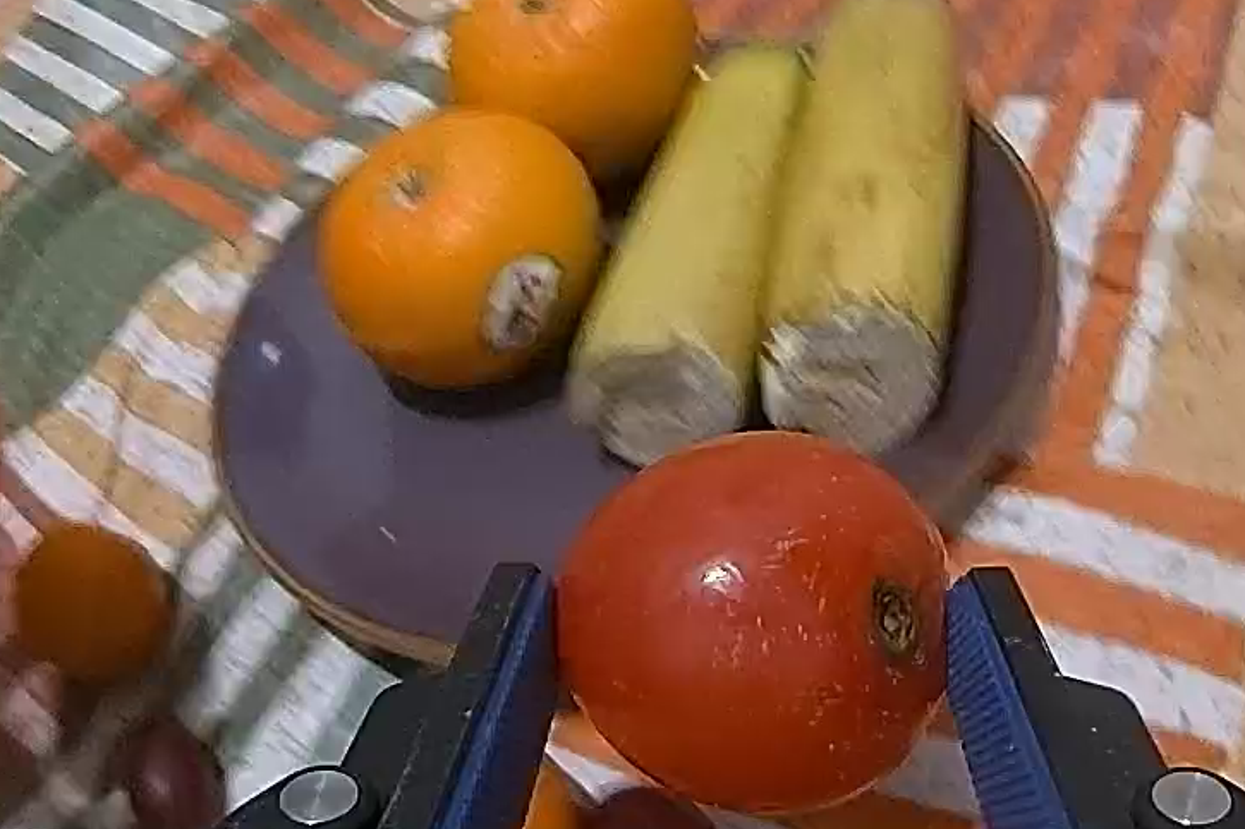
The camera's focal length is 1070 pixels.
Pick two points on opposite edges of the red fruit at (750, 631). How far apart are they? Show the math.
Real size ≈ 4.2 cm
Endpoints: (750, 433), (750, 810)
Size in pixels = 810 - 433 = 377 px
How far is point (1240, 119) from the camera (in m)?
0.24
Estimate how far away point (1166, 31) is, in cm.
27.2
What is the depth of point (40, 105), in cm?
36.7
